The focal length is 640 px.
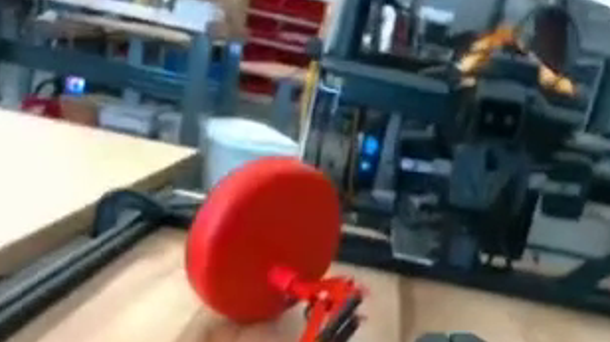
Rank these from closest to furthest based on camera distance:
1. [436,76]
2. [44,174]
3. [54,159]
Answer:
[44,174] < [54,159] < [436,76]

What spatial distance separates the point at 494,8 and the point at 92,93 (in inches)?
107.59

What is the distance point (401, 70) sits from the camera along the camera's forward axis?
1219 millimetres

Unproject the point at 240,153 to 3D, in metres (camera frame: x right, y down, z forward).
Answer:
(-0.238, -0.062, 2.558)

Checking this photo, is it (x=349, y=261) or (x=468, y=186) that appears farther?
(x=349, y=261)

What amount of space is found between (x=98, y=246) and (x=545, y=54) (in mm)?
913

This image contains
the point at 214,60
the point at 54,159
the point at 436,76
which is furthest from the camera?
the point at 214,60

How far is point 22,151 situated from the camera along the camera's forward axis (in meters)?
1.02

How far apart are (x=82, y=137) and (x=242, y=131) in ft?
4.93

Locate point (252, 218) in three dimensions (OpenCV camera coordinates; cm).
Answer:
(-4.0, 3.9, 52.5)

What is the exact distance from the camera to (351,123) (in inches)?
46.25

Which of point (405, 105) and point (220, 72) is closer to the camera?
point (405, 105)

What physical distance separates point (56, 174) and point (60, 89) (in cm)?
279.9

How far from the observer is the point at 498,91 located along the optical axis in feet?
1.99

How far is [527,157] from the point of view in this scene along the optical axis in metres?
0.61

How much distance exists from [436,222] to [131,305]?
43.3cm

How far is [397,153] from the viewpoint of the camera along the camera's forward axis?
63.4cm

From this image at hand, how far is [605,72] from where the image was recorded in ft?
16.29

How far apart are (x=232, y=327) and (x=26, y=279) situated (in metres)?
0.17

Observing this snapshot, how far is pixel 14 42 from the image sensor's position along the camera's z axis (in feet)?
11.53

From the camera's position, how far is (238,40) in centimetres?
315.1

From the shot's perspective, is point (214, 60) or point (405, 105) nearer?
point (405, 105)

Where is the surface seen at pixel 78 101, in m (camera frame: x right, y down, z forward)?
(-1.052, -0.313, 3.250)
